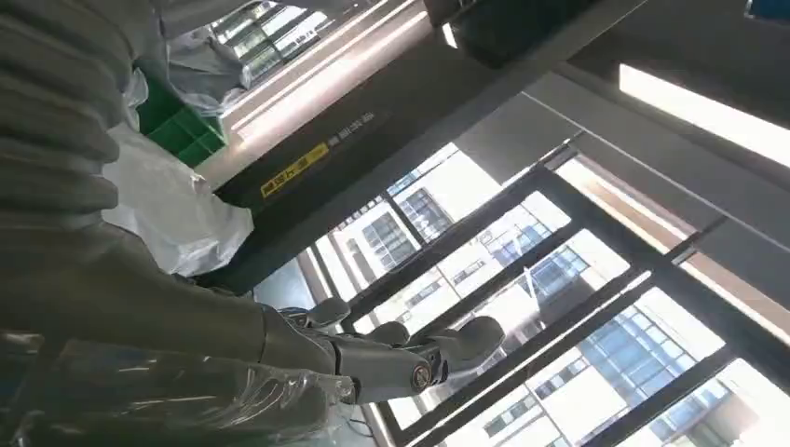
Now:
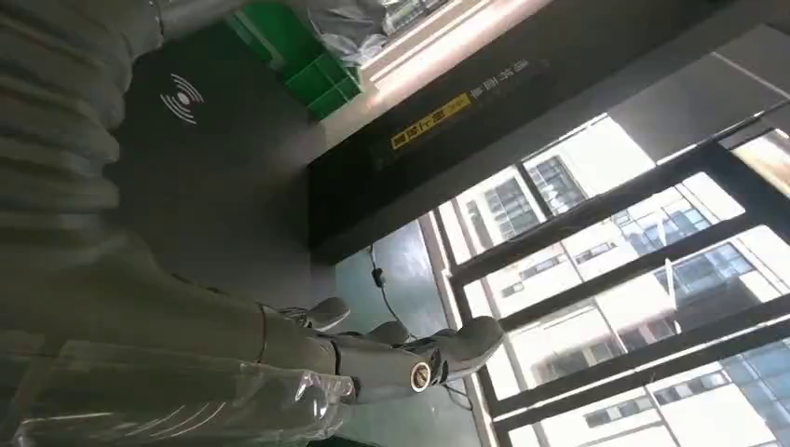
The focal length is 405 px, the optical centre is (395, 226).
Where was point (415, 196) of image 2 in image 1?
[293, 236]
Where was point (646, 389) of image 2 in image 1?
[527, 388]
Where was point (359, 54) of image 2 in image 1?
[220, 108]
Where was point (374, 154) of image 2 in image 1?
[248, 201]
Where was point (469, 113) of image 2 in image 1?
[327, 160]
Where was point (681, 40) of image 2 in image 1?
[481, 95]
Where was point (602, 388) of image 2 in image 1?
[491, 394]
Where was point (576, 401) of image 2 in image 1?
[472, 412]
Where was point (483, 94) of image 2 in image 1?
[338, 143]
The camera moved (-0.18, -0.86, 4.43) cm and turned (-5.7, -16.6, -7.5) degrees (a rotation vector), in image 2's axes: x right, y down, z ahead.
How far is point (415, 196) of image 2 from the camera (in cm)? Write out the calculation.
Match in image 1: (293, 236)
Lens distortion: small
With the camera's turn undone = (293, 236) rotated by (5.7, 16.6, 7.5) degrees = (414, 190)
Parallax in y = 190 − 196 = -6 px, too small to triangulate
Estimated depth ≈ 38.6 cm
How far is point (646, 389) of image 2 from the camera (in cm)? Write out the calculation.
Match in image 1: (527, 388)
Lens distortion: small
With the camera's turn undone = (527, 388) rotated by (5.7, 16.6, 7.5) degrees = (642, 387)
Parallax in x = 642 − 646 = -4 px, too small to triangulate
Estimated depth ≈ 229.5 cm
